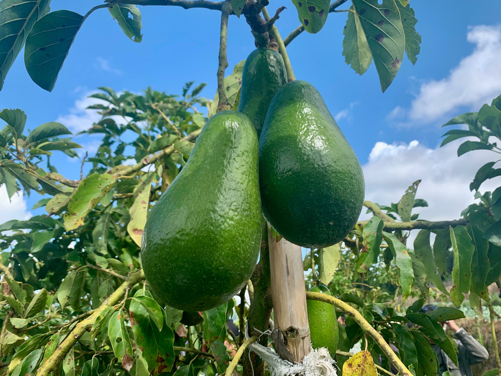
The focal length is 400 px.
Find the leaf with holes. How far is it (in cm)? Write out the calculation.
Position in the image: (50, 45)
Edge pixels: (34, 81), (65, 10)
Apparent size = sqrt((65 - 34)^2 + (81 - 10)^2) = 77 px
Physical size: about 7.5 cm
Distance = focal length * physical size / apparent size = 400 * 7.5 / 77 = 39.0 cm
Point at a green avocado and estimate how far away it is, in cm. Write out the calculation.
Position in the image: (207, 220)
Edge pixels: (181, 309), (238, 112)
Apparent size = sqrt((238 - 181)^2 + (309 - 112)^2) = 205 px
Physical size: about 15.3 cm
Distance = focal length * physical size / apparent size = 400 * 15.3 / 205 = 29.9 cm
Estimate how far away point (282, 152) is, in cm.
33.7
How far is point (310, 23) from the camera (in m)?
0.347
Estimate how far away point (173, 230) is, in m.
0.292
